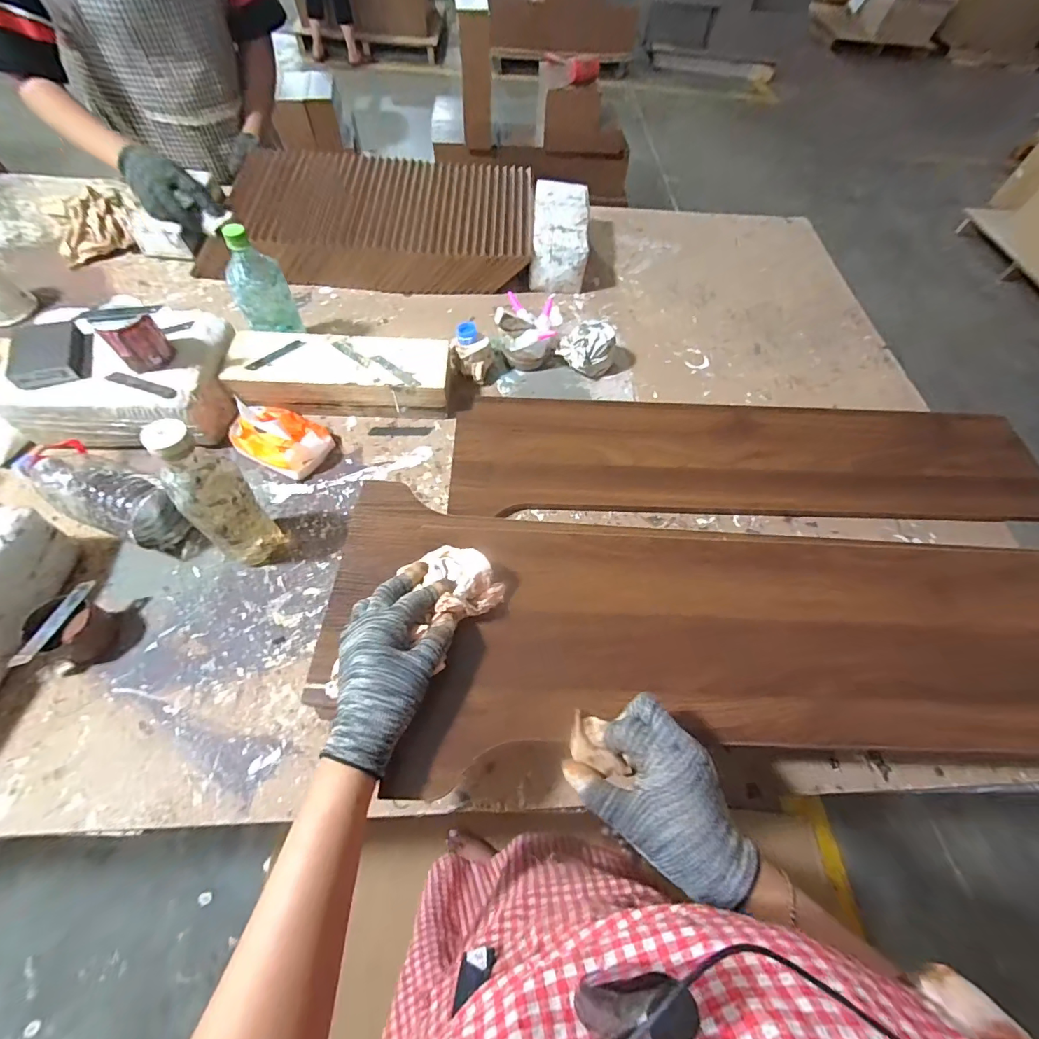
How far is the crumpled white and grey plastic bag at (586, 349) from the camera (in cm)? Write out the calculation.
Edge pixels: (556, 350), (615, 350)
Real span ≈ 10.5 cm
Span in the image = 615 - 556 = 59 px
Focal length ≈ 450 px
Distance = focal length * real span / span in the image = 450 * 10.5 / 59 = 80.1 cm
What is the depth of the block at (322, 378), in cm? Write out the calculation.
Edge pixels: (221, 369), (451, 380)
Real span ≈ 37.3 cm
Span in the image = sqrt((451 - 221)^2 + (380 - 369)^2) = 230 px
Distance = focal length * real span / span in the image = 450 * 37.3 / 230 = 73.0 cm
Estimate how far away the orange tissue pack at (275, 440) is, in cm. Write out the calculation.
Edge pixels: (235, 400), (336, 446)
Real span ≈ 16.7 cm
Span in the image = sqrt((336 - 235)^2 + (446 - 400)^2) = 111 px
Distance = focal length * real span / span in the image = 450 * 16.7 / 111 = 67.7 cm
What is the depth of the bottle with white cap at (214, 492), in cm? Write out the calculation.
Edge pixels: (159, 419), (261, 565)
Real span ≈ 20.7 cm
Span in the image = sqrt((261 - 159)^2 + (565 - 419)^2) = 178 px
Distance = focal length * real span / span in the image = 450 * 20.7 / 178 = 52.3 cm
